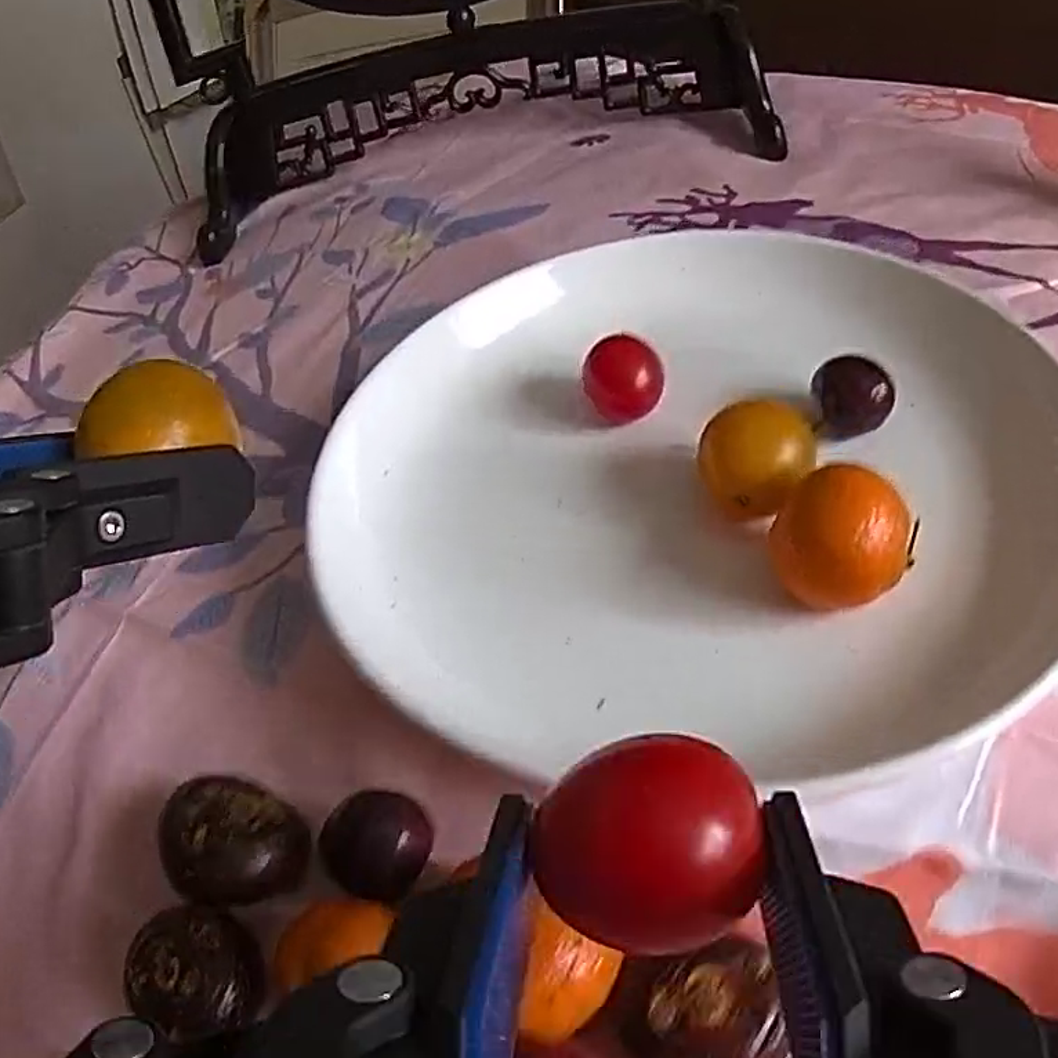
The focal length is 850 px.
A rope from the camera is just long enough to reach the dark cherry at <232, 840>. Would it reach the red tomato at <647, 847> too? yes
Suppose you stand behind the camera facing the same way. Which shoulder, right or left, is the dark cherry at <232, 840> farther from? right
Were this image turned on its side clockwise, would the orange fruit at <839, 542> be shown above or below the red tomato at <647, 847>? below
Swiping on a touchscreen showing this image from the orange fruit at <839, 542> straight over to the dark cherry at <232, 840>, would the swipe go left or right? left
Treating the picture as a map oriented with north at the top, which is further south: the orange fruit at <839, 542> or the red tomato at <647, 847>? the red tomato
